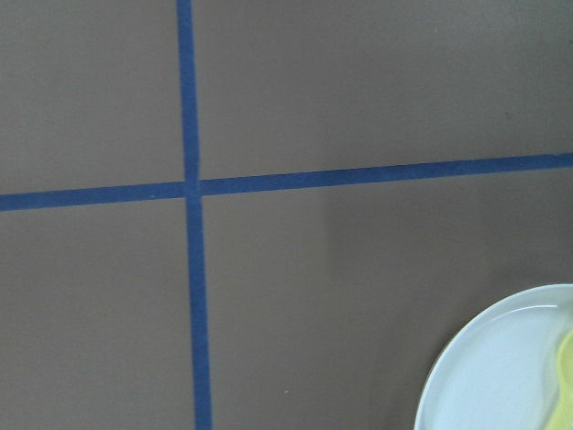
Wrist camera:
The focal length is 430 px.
From the camera, how far is the spot at (x=66, y=393), in millimeters? Leave out the unit.

244

How far from the camera would you say the spot at (x=437, y=343) is, in millimeters? Leave out the unit.

261

What distance separates the spot at (x=291, y=219) from the camera, in millimeters? Leave out the unit.

264

Tell me the distance between the spot at (x=273, y=73) and the spot at (x=291, y=219). Answer in millimeters. Leave out the unit.

95

How far are the spot at (x=437, y=343) and the spot at (x=66, y=393) from each other, in millimeters? Leave out the unit.

221

Quick one: depth of the spot at (x=481, y=355), in millimeters? Leave out the unit.

256

Straight-line distance, the spot at (x=367, y=293) to the spot at (x=481, y=355), in millimeters? Leave out the unit.

77

Find the depth of the spot at (x=273, y=73). Answer in millimeters. Leave out the unit.

274

